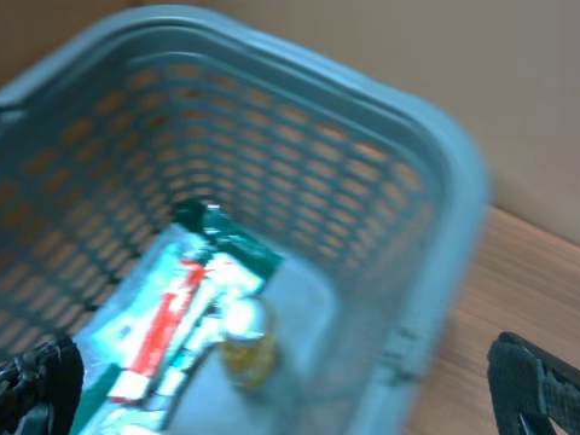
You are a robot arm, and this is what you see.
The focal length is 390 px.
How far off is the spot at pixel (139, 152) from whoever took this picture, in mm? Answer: 366 millimetres
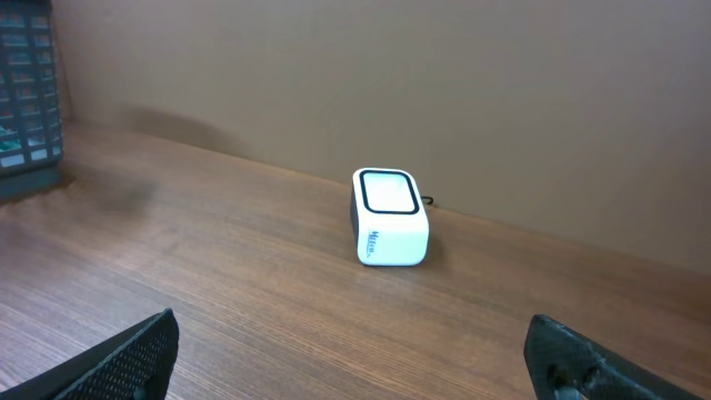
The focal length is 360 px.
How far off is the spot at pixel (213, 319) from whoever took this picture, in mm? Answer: 346 millimetres
